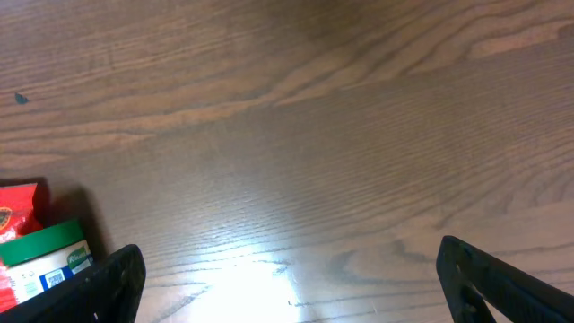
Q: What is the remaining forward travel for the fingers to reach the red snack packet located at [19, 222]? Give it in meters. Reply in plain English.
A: The fingertips would draw even with the red snack packet located at [19, 222] after a forward move of 0.176 m.
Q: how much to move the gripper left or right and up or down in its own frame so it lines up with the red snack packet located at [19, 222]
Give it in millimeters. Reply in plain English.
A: The alignment correction needed for the red snack packet located at [19, 222] in the gripper's frame is 282 mm left and 116 mm down.
